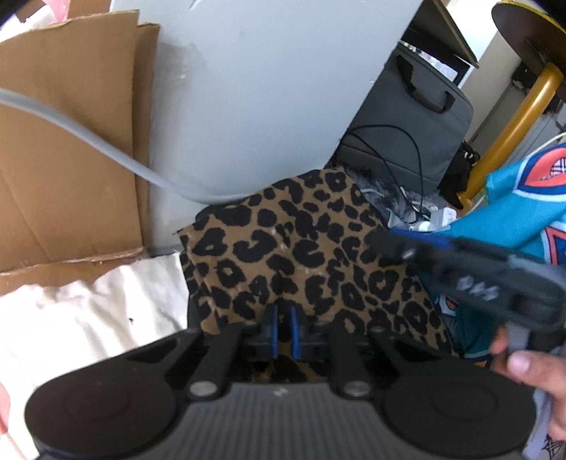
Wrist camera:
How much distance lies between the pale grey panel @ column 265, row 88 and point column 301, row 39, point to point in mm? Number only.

50

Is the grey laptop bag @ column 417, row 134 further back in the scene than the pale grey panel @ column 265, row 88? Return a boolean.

true

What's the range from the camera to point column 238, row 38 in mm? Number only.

129

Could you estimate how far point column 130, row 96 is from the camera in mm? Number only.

112

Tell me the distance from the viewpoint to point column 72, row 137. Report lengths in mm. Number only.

111

